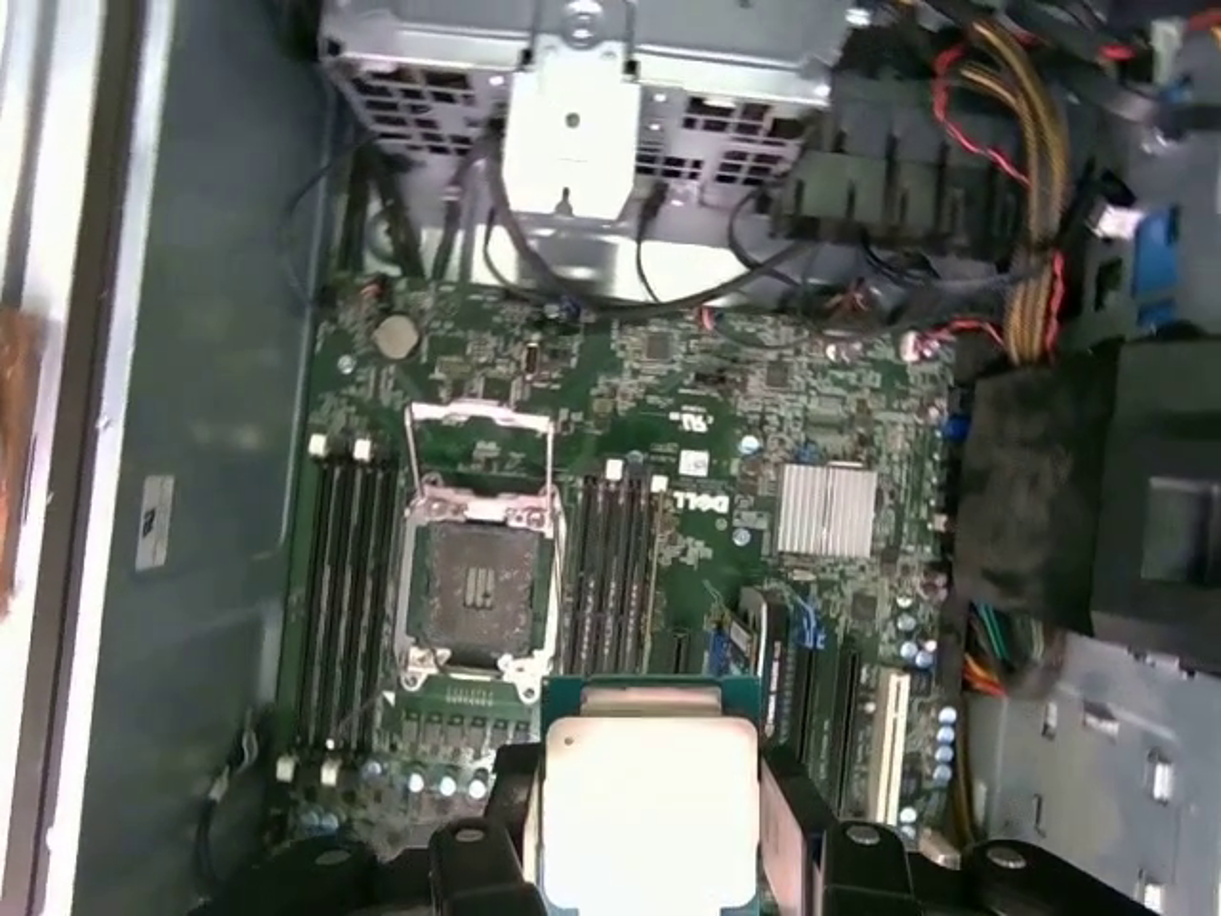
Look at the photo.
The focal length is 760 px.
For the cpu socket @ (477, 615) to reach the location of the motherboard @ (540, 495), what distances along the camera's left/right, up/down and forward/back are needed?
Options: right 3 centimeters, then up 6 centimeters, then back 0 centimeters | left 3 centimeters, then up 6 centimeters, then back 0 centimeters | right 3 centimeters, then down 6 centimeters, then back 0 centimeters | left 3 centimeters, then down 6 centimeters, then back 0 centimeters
right 3 centimeters, then up 6 centimeters, then back 0 centimeters
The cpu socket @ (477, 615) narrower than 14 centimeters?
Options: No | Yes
Yes
